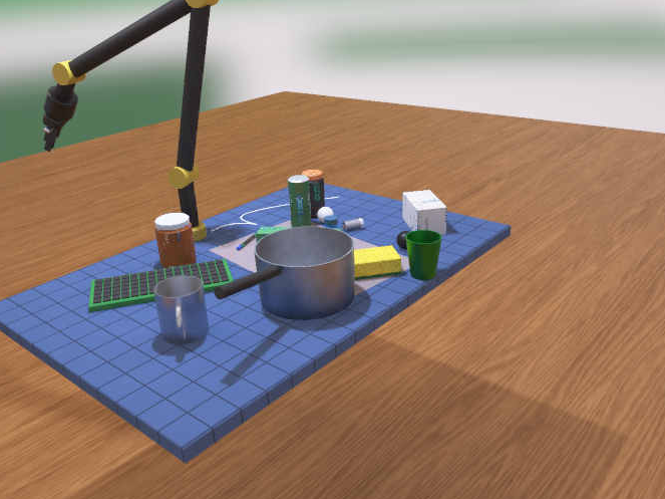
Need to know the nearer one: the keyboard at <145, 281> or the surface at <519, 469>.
The keyboard at <145, 281>
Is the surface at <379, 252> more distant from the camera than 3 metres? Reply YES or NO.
NO
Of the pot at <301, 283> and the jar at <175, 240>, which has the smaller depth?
The pot
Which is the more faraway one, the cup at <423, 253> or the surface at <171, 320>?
The cup at <423, 253>
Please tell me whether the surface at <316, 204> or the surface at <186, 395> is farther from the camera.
The surface at <316, 204>
